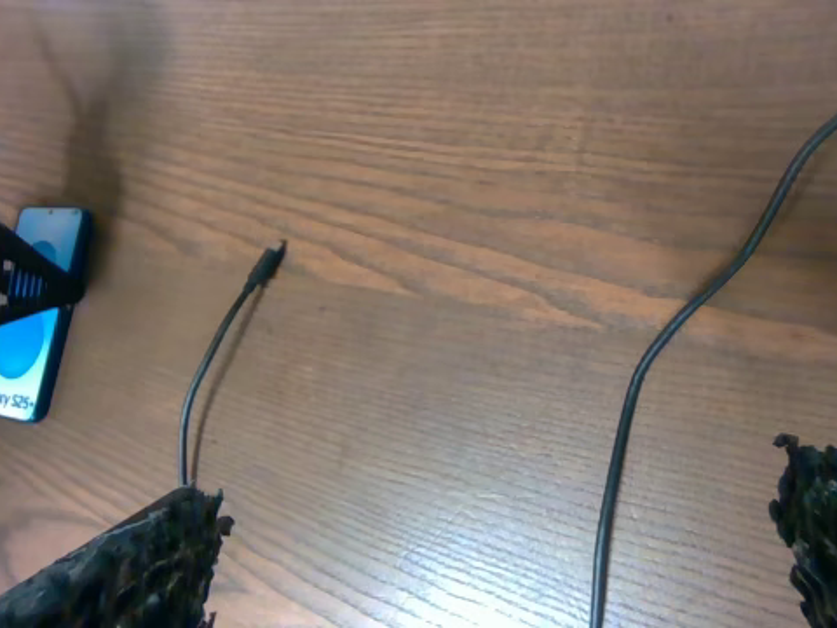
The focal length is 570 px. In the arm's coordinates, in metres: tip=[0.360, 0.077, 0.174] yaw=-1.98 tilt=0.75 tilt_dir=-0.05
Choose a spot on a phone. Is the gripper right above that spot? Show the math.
Phone: pixel (23, 342)
Going straight down, the gripper lands at: (598, 485)
Offset right in the picture ≈ -0.392 m
Offset up in the picture ≈ 0.088 m
Picture right, in the arm's axes = (cos(yaw), sin(yaw)) = (cos(-1.98), sin(-1.98)) = (-0.398, -0.917)
Picture up, in the arm's axes = (-sin(yaw), cos(yaw)) = (0.917, -0.398)
Move = offset right × picture right + offset up × picture up = -0.392 × (-0.398, -0.917) + 0.088 × (0.917, -0.398) = (0.237, 0.324) m
Target = tip + move = (0.360, 0.077) + (0.237, 0.324) = (0.597, 0.401) m
Length of the move = √(0.237² + 0.324²) = 0.401 m
Lined up (within 0.02 m)? 0.401 ≥ 0.02, so no
